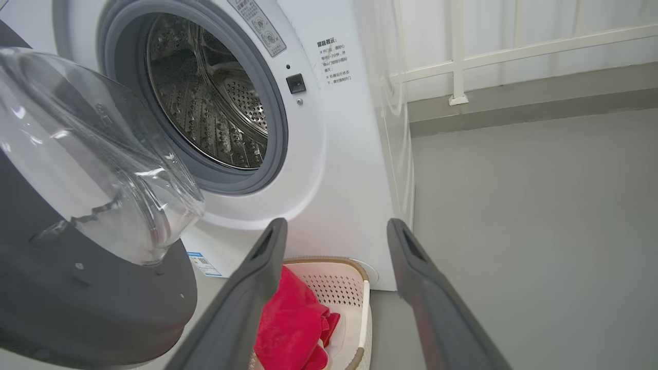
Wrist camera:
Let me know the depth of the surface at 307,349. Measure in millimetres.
~403 mm.
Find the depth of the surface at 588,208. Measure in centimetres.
~56.0 cm.
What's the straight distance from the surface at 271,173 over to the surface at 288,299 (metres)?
~0.225 m.
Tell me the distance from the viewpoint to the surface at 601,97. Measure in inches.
~31.7 in.
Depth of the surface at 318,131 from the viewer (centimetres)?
~36.1 cm.
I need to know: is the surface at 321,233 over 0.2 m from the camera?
Yes.
